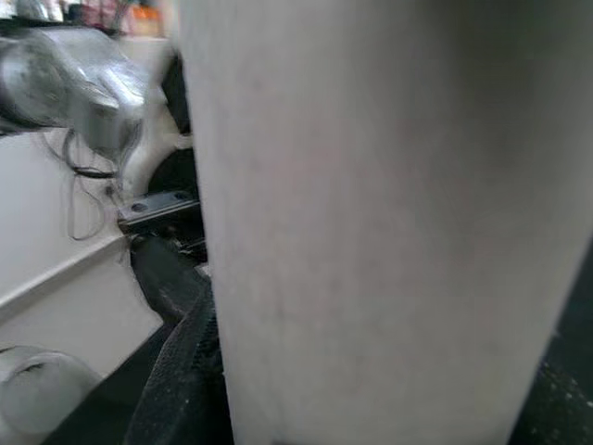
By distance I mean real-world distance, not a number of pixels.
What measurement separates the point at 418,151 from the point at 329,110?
0.01 m

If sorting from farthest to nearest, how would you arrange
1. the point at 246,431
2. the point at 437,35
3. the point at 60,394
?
the point at 60,394
the point at 246,431
the point at 437,35

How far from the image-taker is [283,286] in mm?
53

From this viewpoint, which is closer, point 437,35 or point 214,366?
point 437,35

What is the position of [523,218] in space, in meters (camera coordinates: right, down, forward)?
(0.028, 0.000, 0.046)

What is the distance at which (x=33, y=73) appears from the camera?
9.14 inches

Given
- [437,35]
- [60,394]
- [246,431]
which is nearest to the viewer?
[437,35]

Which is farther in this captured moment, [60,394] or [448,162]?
[60,394]

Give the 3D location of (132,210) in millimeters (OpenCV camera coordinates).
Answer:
(-64, -3, 146)

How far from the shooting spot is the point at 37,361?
0.33m

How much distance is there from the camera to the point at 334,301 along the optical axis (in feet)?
0.17

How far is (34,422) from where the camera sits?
29.3 cm

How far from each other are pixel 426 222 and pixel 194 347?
0.05m

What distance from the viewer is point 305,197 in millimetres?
47

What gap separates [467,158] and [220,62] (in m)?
0.03

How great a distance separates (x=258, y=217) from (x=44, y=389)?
1.183 ft

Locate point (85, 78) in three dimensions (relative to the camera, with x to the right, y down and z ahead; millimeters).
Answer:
(-127, -84, 225)

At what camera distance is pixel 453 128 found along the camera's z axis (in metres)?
0.04

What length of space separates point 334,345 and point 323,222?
19 mm

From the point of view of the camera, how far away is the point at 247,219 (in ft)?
0.17

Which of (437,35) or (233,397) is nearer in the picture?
(437,35)

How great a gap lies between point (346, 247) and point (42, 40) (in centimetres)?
26.3

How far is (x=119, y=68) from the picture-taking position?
23.0 centimetres
